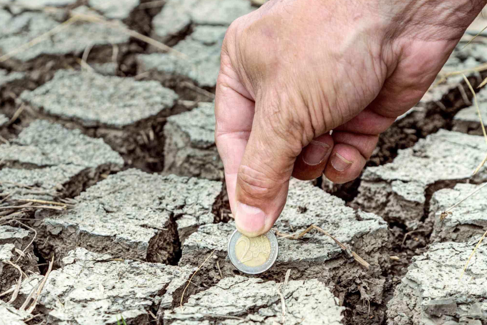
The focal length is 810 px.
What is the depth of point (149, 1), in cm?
68.7
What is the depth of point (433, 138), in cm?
50.9
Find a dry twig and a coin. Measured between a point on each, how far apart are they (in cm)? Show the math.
Dry twig: pixel (332, 237), depth ~ 42.0 cm
Coin: pixel (252, 252), depth ~ 40.7 cm
Difference in the image plane ~ 4.3 cm
Depth difference = 42.0 - 40.7 = 1.3 cm
Straight-line distance = sqrt(difference in the image plane**2 + depth difference**2) = sqrt(4.3**2 + 1.3**2) = 4.5 cm
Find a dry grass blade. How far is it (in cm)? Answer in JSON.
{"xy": [17, 49], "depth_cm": 62.1}
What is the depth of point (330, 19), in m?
0.368
